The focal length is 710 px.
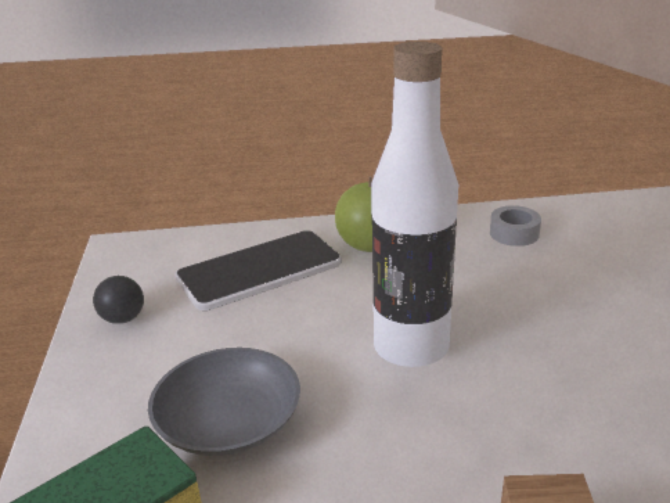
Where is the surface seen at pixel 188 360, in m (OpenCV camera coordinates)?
(-0.105, 0.079, 0.512)

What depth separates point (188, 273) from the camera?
0.643m

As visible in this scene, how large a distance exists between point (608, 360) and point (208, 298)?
1.079ft

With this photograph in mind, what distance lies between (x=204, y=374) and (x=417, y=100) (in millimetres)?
247

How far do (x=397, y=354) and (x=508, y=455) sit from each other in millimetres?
115

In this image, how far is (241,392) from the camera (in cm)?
50.9

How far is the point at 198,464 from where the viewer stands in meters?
0.458

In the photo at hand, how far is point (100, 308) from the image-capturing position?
0.574 meters

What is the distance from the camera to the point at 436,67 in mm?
434

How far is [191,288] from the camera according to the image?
2.037 feet

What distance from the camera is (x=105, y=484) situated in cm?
39.6

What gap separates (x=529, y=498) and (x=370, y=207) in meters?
0.328

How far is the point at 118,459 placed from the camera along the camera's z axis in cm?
41.1

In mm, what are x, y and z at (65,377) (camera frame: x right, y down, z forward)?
(-202, 95, 539)

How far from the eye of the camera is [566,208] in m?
0.739

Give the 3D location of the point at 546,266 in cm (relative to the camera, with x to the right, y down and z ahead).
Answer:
(19.5, 1.4, 64.3)
